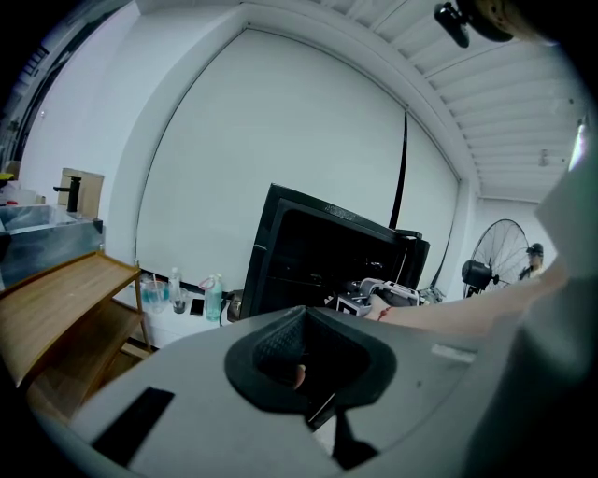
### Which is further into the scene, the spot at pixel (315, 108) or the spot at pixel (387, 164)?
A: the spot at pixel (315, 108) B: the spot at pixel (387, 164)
B

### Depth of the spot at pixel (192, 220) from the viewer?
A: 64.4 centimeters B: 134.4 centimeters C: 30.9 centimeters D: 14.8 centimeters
A

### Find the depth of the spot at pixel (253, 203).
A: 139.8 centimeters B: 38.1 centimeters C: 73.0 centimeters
C

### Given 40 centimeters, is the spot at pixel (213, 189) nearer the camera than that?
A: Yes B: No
B

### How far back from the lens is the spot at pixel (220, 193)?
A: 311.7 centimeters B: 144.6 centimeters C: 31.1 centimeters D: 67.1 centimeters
D

